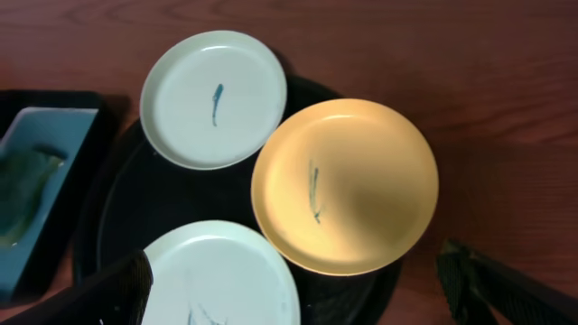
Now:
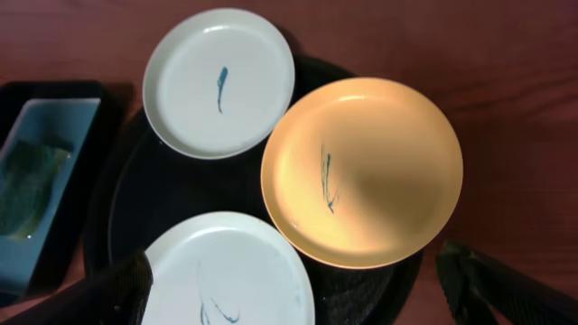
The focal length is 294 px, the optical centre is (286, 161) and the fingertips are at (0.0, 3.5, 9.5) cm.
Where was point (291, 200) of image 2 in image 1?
[279, 211]
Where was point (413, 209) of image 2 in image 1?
[393, 221]
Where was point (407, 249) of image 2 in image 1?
[387, 258]
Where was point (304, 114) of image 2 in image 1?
[295, 130]
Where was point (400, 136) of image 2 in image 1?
[383, 154]
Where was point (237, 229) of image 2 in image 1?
[227, 238]
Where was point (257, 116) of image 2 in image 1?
[250, 130]
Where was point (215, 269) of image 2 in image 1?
[204, 276]
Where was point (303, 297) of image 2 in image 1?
[289, 305]
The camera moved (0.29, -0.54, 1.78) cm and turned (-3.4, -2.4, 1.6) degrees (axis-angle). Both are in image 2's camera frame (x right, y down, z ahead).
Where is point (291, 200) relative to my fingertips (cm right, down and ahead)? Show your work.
Match in image 1: (279, 211)
Lens distortion: small
With the camera's turn undone = (279, 211) rotated by (3.4, 2.4, -1.6) degrees = (292, 193)
Disparity in y = 193 - 200 = -7 px, too small to triangulate
Depth: about 29.4 cm
Right of the camera = (x - centre x) * depth / focal length = (291 - 286) * 29.4 / 294 = 0.5 cm
Down from the camera = (y - centre y) * depth / focal length = (200 - 161) * 29.4 / 294 = 3.9 cm
Offset = (right, down, depth) - fingertips = (0.5, 3.9, 29.4) - (0.0, 3.5, 9.5) = (0.5, 0.4, 19.9) cm
Would closing now pinch that exact spot? no
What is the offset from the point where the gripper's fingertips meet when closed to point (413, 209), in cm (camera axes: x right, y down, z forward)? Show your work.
Match in image 1: (393, 221)
Lens distortion: small
With the camera's turn undone = (393, 221) rotated by (3.4, 2.4, -1.6) degrees = (407, 201)
Disparity in y = 201 - 209 = -8 px, too small to triangulate
Depth: about 25.7 cm
Right of the camera = (x - centre x) * depth / focal length = (413 - 286) * 25.7 / 294 = 11.1 cm
Down from the camera = (y - centre y) * depth / focal length = (209 - 161) * 25.7 / 294 = 4.2 cm
Offset = (right, down, depth) - fingertips = (11.1, 4.2, 25.7) - (0.0, 3.5, 9.5) = (11.1, 0.7, 16.2) cm
Would closing now pinch that exact spot? no
